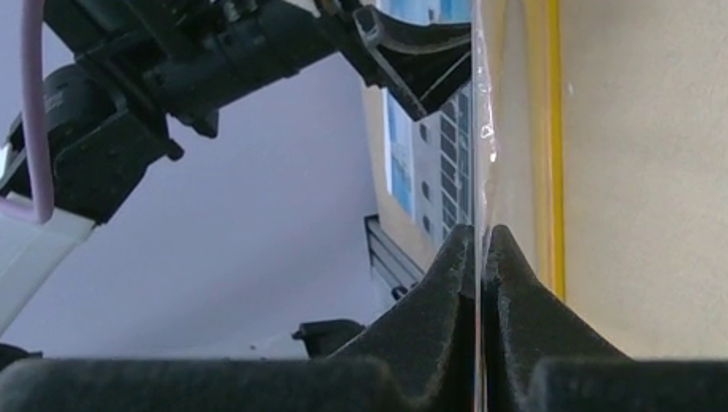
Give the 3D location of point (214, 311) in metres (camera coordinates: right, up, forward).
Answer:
(-0.179, -0.129, 0.905)

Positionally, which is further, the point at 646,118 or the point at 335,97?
the point at 335,97

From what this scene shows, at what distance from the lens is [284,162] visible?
88.1 centimetres

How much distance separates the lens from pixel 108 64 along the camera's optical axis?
397mm

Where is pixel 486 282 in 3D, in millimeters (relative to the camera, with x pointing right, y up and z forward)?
(19, -12, 107)

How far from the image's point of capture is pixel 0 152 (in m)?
0.44

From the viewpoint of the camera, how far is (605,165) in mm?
357

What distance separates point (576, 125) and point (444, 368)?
32.6 centimetres

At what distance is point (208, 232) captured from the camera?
0.88 m

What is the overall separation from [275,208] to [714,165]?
675 millimetres

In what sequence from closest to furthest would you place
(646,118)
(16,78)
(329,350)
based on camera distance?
(646,118) < (329,350) < (16,78)

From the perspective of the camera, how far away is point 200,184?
34.02 inches

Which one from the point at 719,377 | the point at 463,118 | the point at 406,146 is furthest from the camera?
the point at 406,146

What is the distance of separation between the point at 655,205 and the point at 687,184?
0.094 ft

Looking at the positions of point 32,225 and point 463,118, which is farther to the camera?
point 463,118

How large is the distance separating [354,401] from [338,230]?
897 mm

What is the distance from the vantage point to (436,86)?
40.4 cm

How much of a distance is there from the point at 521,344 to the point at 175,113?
0.37 meters

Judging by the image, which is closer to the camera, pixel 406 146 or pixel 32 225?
pixel 32 225

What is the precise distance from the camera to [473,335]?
3.63 inches

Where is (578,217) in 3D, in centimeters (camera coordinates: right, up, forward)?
(12.7, -0.7, 39.8)

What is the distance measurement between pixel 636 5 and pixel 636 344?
0.18 m

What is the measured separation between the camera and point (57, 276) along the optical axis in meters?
0.85
